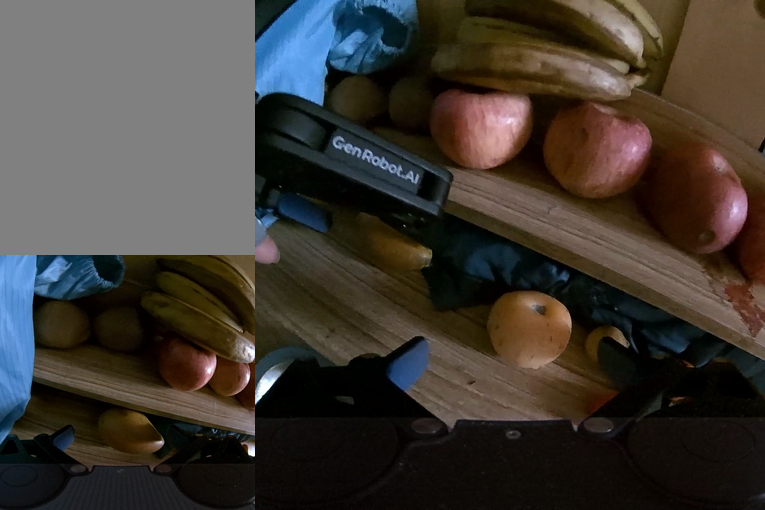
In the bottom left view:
the yellow-brown pear @ 129,431 camera depth	13.9 cm
depth to pixel 209,343	10.0 cm
more distant: pixel 149,478 or pixel 136,383	pixel 136,383
depth reading for pixel 9,426	12.3 cm
which farther pixel 183,399 vs pixel 243,351	pixel 183,399
sensor-to-pixel 196,382 distance	12.2 cm
